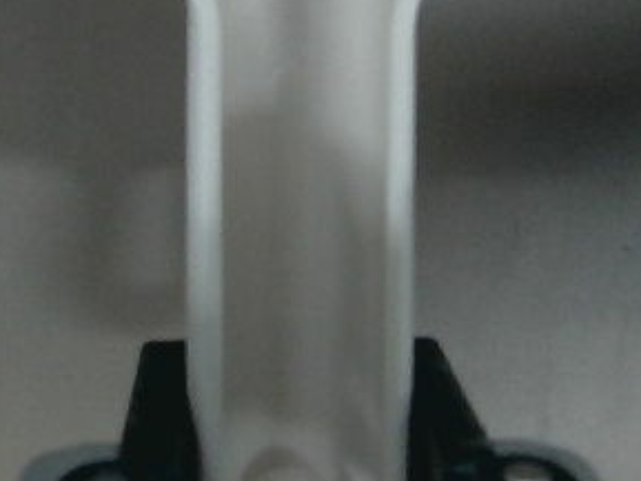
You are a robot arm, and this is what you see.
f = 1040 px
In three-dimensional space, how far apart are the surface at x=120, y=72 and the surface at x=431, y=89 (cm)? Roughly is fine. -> It comes to 7cm.
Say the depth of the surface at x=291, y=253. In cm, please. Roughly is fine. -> It's about 16cm away.
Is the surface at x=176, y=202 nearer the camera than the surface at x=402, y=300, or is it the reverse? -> The surface at x=402, y=300, it seems.
